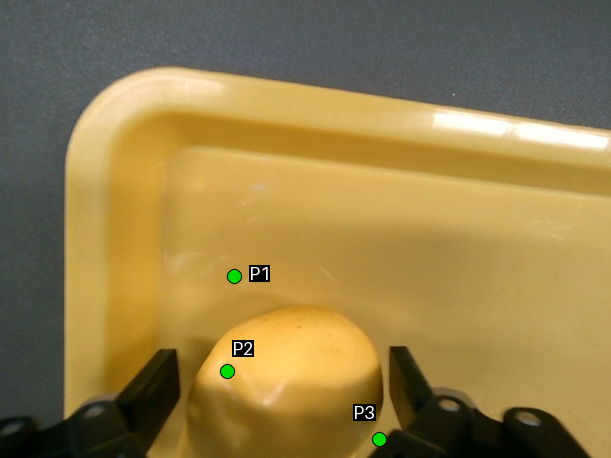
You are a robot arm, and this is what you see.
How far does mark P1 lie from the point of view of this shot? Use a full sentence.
The camera depth at mark P1 is 16 centimeters.
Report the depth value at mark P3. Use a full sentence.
The distance from the camera to mark P3 is 19 centimeters.
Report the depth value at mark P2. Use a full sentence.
The estimated depth of mark P2 from the camera is 13 centimeters.
